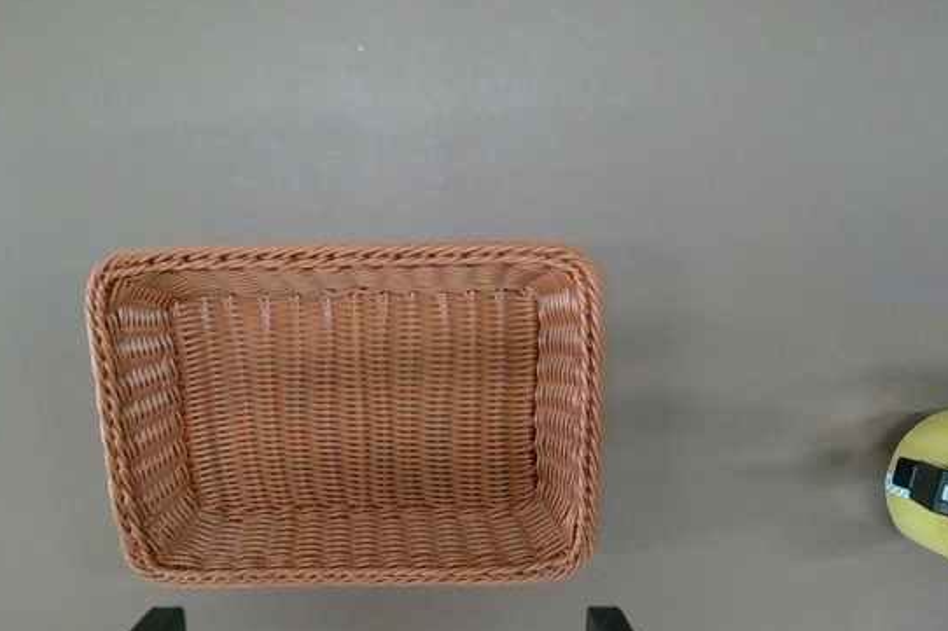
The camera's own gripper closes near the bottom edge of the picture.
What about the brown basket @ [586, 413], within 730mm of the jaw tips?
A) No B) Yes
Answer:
B
